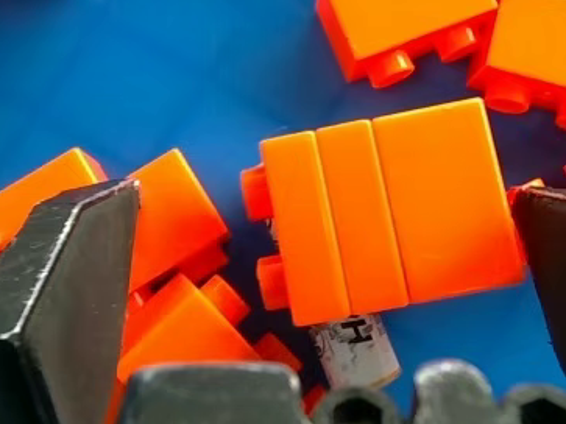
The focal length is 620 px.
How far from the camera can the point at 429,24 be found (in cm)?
11.8

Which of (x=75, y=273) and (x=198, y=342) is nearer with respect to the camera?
(x=75, y=273)

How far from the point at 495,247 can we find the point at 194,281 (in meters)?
0.054

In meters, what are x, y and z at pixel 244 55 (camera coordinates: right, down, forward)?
(-0.008, -0.034, 0.130)

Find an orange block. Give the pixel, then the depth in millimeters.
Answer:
(393, 206), 101 millimeters

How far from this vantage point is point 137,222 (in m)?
0.110

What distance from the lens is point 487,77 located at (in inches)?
4.77

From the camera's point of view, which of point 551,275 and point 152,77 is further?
point 152,77

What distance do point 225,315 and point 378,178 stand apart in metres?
0.037

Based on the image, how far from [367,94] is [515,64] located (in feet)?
0.097

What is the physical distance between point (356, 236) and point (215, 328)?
0.030 meters

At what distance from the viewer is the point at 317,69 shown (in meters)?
0.130

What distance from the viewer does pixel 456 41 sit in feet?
0.394

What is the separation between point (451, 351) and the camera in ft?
0.403

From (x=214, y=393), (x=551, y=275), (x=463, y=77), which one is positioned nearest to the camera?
(x=214, y=393)

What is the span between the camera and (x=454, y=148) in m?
0.101

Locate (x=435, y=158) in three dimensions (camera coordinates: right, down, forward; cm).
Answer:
(2.5, -0.9, 10.1)

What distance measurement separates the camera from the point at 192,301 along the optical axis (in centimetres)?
10.8
